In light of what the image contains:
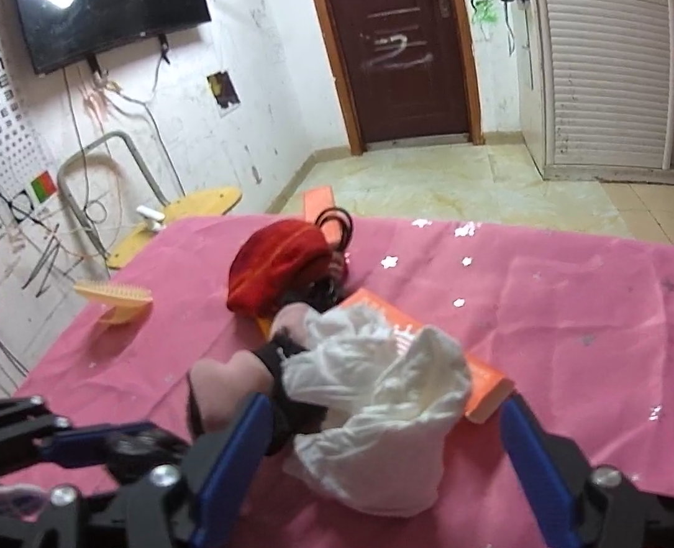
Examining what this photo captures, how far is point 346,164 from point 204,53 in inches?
49.64

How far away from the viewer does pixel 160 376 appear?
8.62 inches

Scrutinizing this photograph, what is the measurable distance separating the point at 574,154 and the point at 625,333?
6.316 feet

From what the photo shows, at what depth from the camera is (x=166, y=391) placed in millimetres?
207

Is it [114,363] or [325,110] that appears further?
[325,110]

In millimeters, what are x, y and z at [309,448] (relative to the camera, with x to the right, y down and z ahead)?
(-10, 56, 115)

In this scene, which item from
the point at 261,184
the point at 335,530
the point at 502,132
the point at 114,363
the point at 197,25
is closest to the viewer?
the point at 335,530

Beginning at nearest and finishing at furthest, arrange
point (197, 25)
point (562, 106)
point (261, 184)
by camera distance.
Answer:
point (197, 25) → point (562, 106) → point (261, 184)

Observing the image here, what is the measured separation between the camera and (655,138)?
138.1 cm

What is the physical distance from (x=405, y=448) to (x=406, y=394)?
0.016m

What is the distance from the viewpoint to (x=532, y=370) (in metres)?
0.155

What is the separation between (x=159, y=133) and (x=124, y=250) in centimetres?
55.7

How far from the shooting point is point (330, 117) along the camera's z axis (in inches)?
97.72

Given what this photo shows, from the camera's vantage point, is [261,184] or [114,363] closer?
[114,363]

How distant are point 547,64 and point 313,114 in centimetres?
156.9

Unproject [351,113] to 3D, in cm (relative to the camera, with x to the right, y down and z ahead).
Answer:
(7.6, -108.2, 242.1)

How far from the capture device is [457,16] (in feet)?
6.036

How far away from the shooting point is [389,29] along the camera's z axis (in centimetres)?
205.4

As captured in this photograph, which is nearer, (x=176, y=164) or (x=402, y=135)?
(x=176, y=164)

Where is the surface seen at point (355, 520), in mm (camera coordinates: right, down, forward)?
(4, 94, 124)

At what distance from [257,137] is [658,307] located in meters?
2.079

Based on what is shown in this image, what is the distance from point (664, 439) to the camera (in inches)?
4.06

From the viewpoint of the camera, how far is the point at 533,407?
14.1cm
